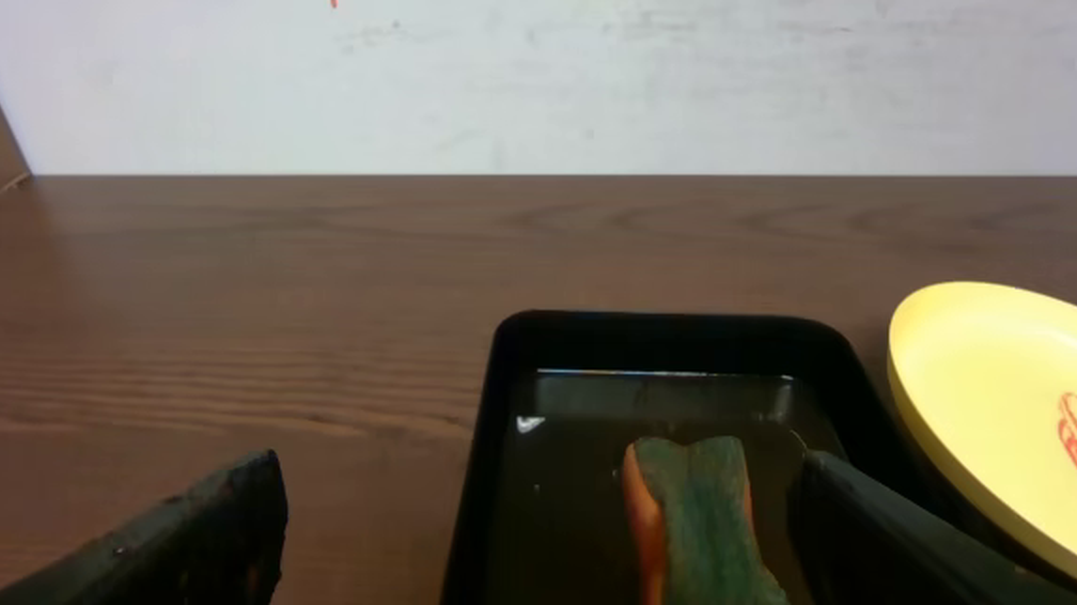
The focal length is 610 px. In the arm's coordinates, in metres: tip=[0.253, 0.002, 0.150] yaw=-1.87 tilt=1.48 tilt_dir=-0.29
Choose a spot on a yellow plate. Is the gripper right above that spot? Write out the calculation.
Yellow plate: pixel (1012, 363)
Going straight down, the gripper lands: below the picture
Gap right in the picture: about 0.250 m
Gap up in the picture: about 0.185 m
Picture right, in the arm's axes = (cos(yaw), sin(yaw)) = (cos(-1.87), sin(-1.87)) = (-0.295, -0.956)
Picture up, in the arm's axes = (-sin(yaw), cos(yaw)) = (0.956, -0.295)
Move = gap right * picture right + gap up * picture up = 0.250 * (-0.295, -0.956) + 0.185 * (0.956, -0.295) = (0.103, -0.294) m
New position = tip + move = (0.253, 0.002) + (0.103, -0.294) = (0.356, -0.292) m
Distance to move = sqrt(0.103^2 + (-0.294)^2) = 0.312 m
Lined up (within 0.02 m)? 0.312 >= 0.02, so no
